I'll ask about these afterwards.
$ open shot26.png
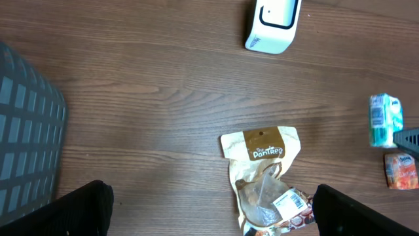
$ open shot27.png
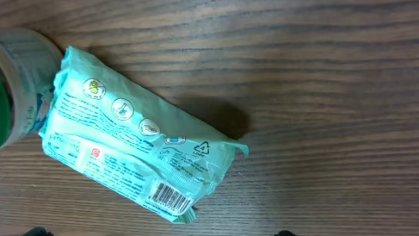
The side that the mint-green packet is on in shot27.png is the left.
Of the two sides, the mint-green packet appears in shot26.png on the right.
